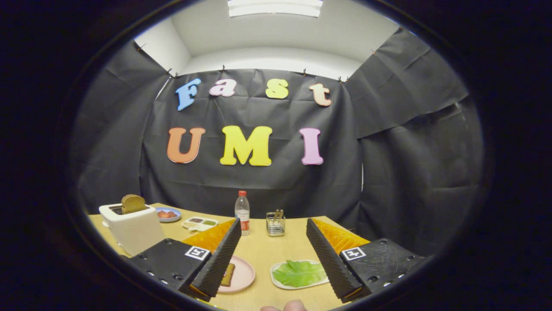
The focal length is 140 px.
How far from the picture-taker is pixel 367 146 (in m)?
0.950

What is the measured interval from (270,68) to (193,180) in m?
1.314

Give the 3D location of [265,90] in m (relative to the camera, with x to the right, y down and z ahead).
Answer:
(-0.122, -0.642, 1.029)

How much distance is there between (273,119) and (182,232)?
39.56 inches

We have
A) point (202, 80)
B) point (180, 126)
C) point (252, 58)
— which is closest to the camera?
point (180, 126)

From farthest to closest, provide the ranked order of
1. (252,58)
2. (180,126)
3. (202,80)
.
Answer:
(252,58)
(202,80)
(180,126)

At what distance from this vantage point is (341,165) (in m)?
0.996

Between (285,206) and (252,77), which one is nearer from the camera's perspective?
(285,206)

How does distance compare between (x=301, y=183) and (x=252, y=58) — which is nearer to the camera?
(x=301, y=183)

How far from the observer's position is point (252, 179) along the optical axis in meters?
0.918

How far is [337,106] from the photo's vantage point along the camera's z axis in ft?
3.479

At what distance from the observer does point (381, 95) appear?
2.396 ft

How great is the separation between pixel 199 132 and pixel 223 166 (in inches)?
13.98

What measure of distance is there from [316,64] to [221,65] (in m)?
1.039

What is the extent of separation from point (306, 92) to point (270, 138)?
593 millimetres

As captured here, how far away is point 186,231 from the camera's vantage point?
0.417 m

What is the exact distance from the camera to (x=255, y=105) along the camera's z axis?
0.998 metres

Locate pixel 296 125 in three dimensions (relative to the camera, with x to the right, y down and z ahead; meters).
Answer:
(0.127, -0.283, 1.021)

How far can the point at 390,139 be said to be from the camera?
0.720 m

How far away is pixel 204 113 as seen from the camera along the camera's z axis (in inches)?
36.23

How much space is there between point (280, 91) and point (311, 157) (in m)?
0.682

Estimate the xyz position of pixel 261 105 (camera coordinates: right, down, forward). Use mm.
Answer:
(-148, -468, 1006)
